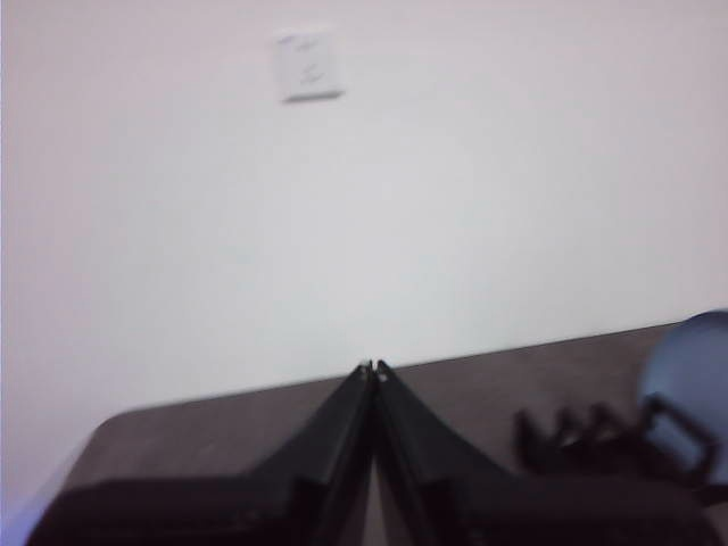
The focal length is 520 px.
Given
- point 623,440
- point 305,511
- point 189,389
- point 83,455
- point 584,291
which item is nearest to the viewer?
point 305,511

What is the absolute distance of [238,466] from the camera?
69.6cm

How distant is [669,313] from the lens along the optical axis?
0.969 metres

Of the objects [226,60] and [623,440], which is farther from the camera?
[226,60]

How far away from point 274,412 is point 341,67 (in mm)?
543

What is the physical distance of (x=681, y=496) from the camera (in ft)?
0.182

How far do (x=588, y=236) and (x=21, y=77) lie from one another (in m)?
0.916

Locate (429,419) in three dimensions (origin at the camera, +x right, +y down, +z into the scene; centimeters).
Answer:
(1.1, 2.8, 9.9)

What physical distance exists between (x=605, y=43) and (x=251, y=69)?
1.849ft

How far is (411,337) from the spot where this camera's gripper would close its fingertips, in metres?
0.770

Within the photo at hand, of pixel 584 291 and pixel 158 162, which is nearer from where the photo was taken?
pixel 158 162

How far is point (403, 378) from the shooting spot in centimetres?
86.5

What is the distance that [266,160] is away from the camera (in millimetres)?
801

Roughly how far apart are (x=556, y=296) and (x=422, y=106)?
40.6cm

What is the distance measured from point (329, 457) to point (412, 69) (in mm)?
803

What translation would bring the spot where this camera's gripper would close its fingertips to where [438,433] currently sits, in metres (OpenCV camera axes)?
(0.012, 0.002, -0.040)

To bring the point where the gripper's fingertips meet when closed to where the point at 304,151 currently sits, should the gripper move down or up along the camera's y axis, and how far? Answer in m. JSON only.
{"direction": "up", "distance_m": 0.217}

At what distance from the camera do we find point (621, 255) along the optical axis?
36.16 inches

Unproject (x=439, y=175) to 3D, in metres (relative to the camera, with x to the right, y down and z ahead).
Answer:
(0.109, -0.160, 0.839)

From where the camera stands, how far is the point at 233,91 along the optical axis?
0.780m

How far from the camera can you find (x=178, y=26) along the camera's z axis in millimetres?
755

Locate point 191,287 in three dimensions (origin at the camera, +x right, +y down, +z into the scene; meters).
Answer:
(-0.287, 0.021, 0.821)

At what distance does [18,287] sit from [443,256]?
2.170 feet

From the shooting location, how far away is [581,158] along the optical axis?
2.843 feet

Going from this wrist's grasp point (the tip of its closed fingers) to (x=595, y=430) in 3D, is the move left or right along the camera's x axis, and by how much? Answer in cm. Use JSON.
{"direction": "right", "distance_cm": 26.7}

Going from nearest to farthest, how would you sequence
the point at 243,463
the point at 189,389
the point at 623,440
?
the point at 623,440 < the point at 243,463 < the point at 189,389
